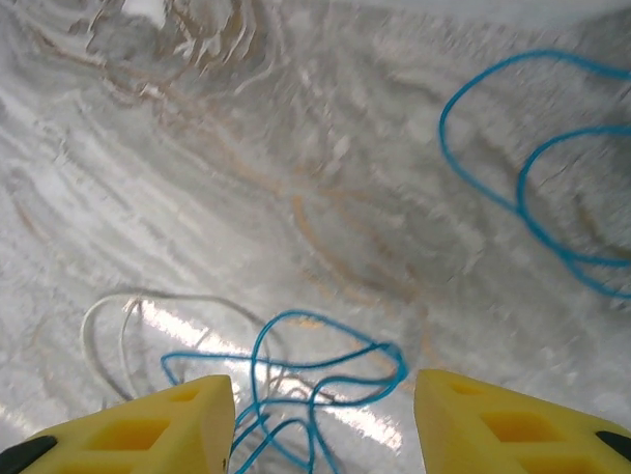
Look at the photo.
<question>Can you measure point (369, 57) to point (610, 266) (cm)?</question>
<answer>~11.6cm</answer>
<question>Can you measure point (253, 261) to point (406, 201) (cm)?</question>
<answer>~6.6cm</answer>
<question>Can you measure point (105, 263) to point (542, 265) (cm)?</question>
<answer>~18.1cm</answer>
<question>depth of point (516, 315)
(Unit: cm)</question>
<answer>~14.9cm</answer>
<question>Camera distance of point (253, 261) (cm)?</question>
<answer>~16.8cm</answer>
<question>Which one is farther, camera-wise: point (406, 201) or point (105, 263)?</question>
<answer>Point (105, 263)</answer>
<question>Camera-to-point (610, 266) range (cm)?</question>
<answer>~14.2cm</answer>
<question>How far away from the viewer does point (542, 265) sit (cm)?</question>
<answer>~14.6cm</answer>
